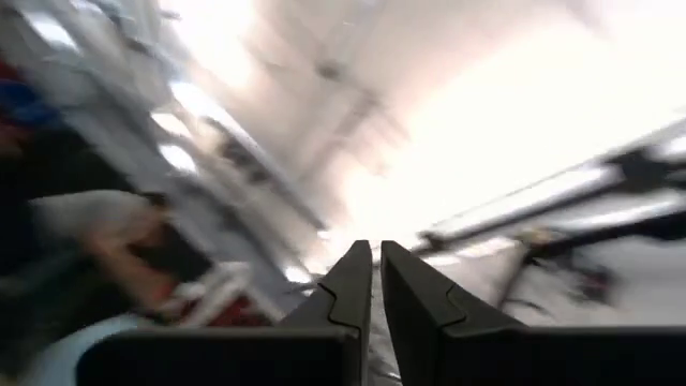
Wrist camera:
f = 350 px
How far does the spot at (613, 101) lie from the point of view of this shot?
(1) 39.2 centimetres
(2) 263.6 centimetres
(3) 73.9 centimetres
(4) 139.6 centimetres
(4)
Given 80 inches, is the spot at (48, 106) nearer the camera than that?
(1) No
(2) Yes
(1)
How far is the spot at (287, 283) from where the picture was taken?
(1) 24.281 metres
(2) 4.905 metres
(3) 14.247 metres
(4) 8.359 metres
(2)
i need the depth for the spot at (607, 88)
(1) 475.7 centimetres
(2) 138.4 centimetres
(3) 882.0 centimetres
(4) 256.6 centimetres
(2)
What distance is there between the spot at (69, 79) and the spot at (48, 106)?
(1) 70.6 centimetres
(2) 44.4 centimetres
(2)
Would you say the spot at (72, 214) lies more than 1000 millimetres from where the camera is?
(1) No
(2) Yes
(2)
